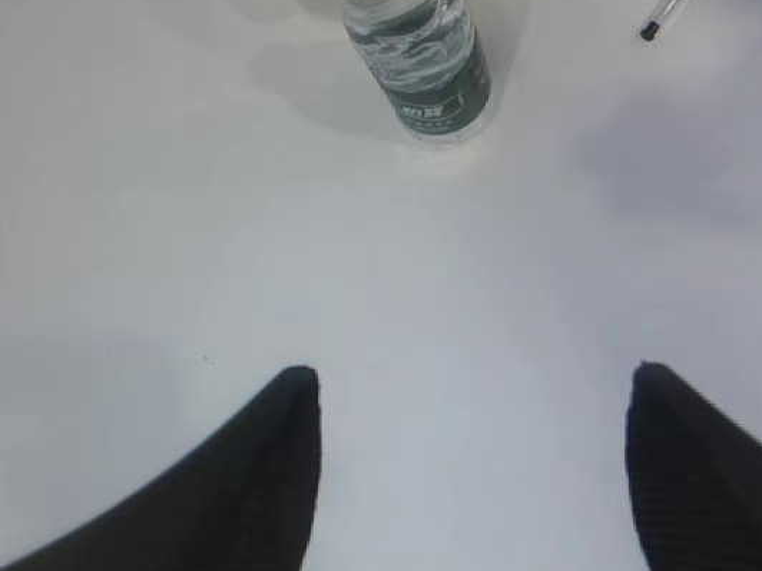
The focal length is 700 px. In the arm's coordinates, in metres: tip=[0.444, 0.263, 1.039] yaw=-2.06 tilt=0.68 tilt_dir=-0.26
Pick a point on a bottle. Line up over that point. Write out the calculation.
Bottle: at (417, 32)
Going straight down, the gripper lands at: (553, 434)
Error right in the picture ≈ -0.049 m
Error up in the picture ≈ 0.170 m
Picture right, in the arm's axes = (cos(yaw), sin(yaw)) = (cos(-2.06), sin(-2.06)) = (-0.470, -0.883)
Picture up, in the arm's axes = (-sin(yaw), cos(yaw)) = (0.883, -0.470)
Move = error right · picture right + error up · picture up = -0.049 · (-0.470, -0.883) + 0.170 · (0.883, -0.470) = (0.173, -0.037) m
New position = tip + move = (0.444, 0.263) + (0.173, -0.037) = (0.617, 0.226) m
Length of the move = √(0.173² + (-0.037)²) = 0.177 m
Lined up before the move (within 0.02 m)? 0.177 ≥ 0.02, so no
